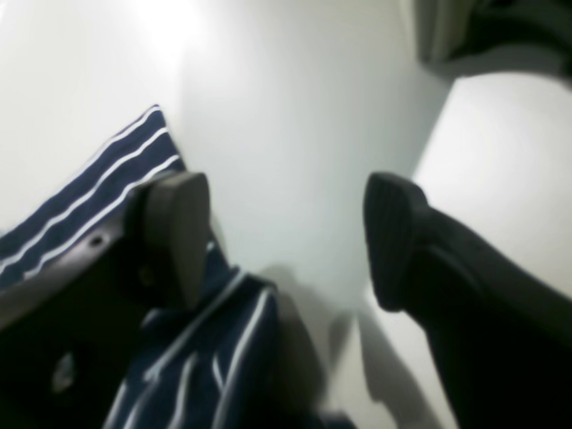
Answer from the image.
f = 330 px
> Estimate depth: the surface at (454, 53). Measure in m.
0.191 meters.
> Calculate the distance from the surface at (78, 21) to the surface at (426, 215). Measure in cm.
44.3 centimeters.
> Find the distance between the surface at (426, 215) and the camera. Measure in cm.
7.9 centimeters.
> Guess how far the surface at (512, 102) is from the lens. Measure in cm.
17.7 centimeters.
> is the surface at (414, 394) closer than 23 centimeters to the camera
Yep.
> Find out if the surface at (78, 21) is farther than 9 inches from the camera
Yep.
